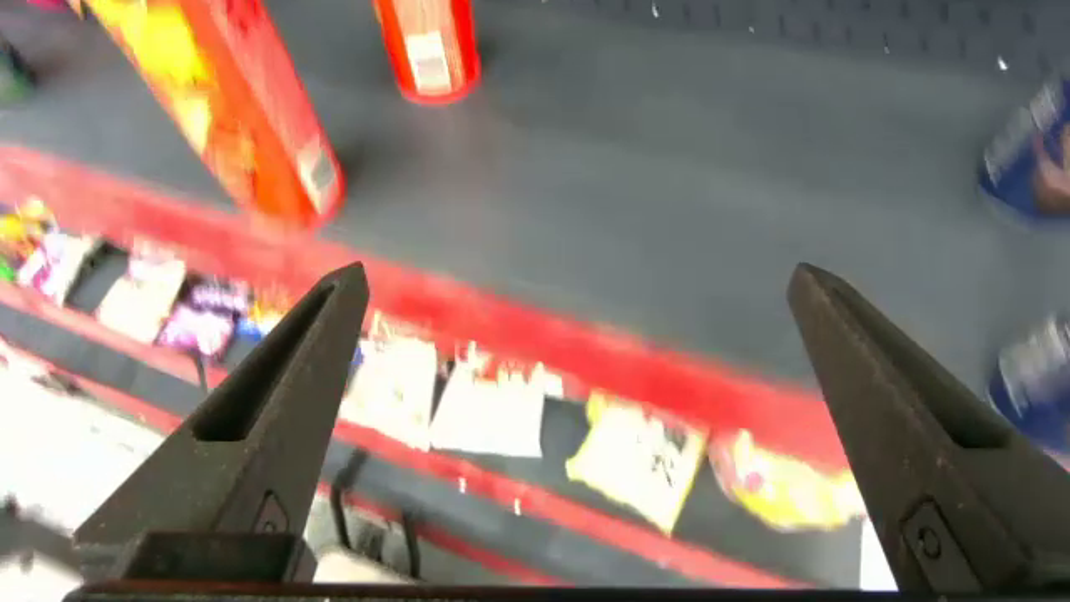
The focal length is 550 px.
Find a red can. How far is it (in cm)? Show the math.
Position in the image: (428, 25)
Opposite edges: (389, 54), (475, 42)
Size in pixels = √((475 - 389)² + (54 - 42)²) = 87 px
Real size ≈ 6.2 cm
Distance = focal length × real size / size in pixels = 550 × 6.2 / 87 = 39.2 cm
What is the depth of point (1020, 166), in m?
0.30
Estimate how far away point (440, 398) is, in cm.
70.4
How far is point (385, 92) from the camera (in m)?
0.41
